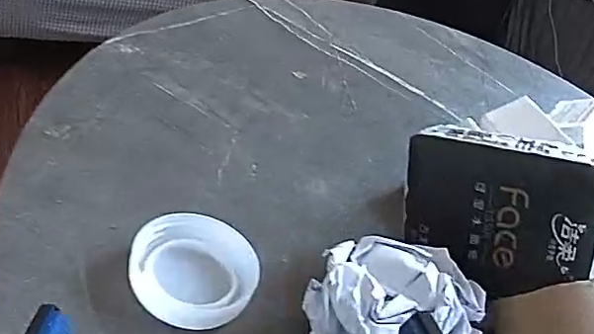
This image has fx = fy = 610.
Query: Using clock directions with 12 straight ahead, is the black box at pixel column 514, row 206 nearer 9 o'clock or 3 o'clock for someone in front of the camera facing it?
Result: 9 o'clock
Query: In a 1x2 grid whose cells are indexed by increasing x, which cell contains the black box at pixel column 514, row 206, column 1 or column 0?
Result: column 1
